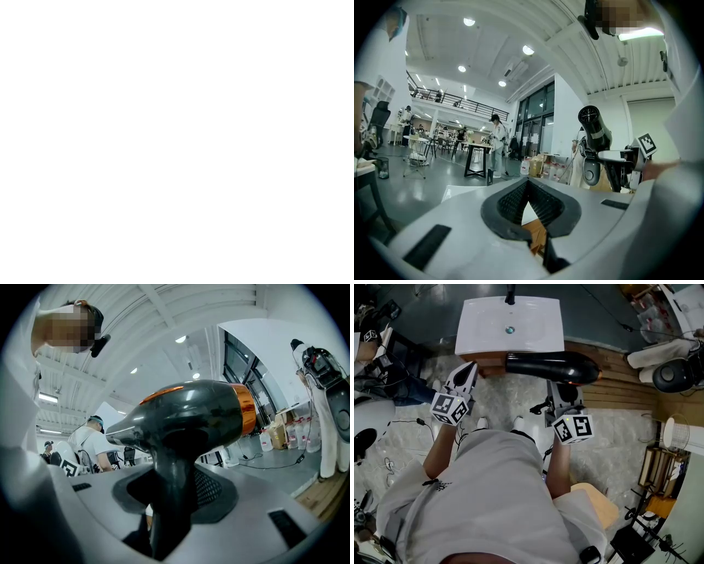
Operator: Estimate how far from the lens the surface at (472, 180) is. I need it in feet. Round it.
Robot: 5 feet.
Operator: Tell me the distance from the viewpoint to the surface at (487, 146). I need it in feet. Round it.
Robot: 6 feet.
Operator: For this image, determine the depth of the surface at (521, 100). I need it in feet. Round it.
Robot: 20 feet.
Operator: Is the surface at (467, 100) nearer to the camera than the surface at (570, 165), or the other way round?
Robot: The surface at (570, 165).
